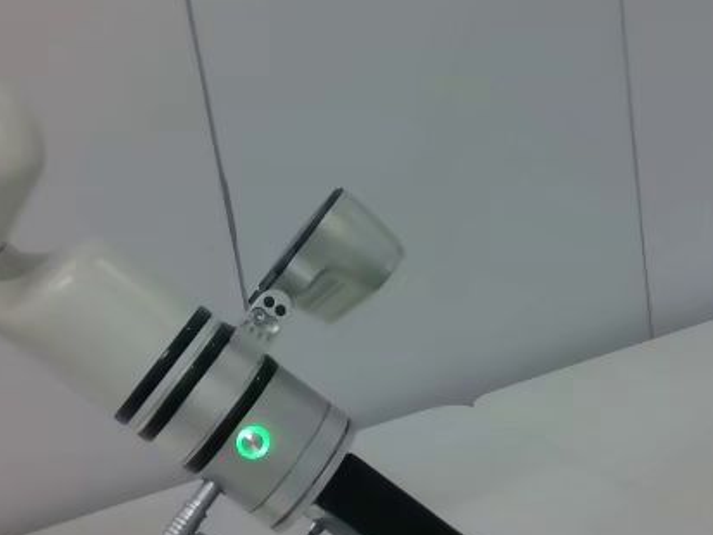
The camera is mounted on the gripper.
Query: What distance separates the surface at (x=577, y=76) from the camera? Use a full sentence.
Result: Seen from the camera, the surface at (x=577, y=76) lies at a depth of 34.8 in.
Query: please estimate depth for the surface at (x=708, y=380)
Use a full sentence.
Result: The range from the camera to the surface at (x=708, y=380) is 32.9 in.
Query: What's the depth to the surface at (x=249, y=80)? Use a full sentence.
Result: Along the camera's viewing axis, the surface at (x=249, y=80) is 30.9 in out.
